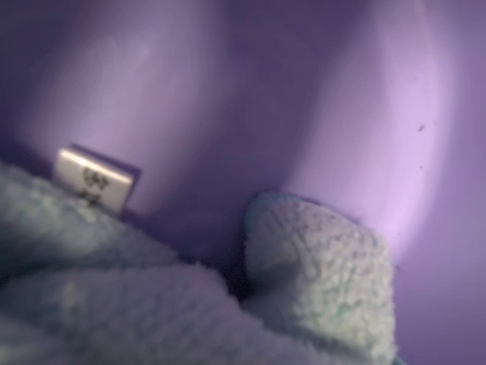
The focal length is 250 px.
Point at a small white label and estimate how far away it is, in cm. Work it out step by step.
Position in the image: (94, 182)
Opposite edges: (83, 197), (100, 160)
Size in pixels = sqrt((100 - 83)**2 + (197 - 160)**2) = 41 px
Actual size ~ 1.0 cm
Distance from the camera = focal length * actual size / size in pixels = 250 * 1.0 / 41 = 6.1 cm
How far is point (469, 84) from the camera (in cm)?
7.5
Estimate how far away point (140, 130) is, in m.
0.066
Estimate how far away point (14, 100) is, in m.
0.058
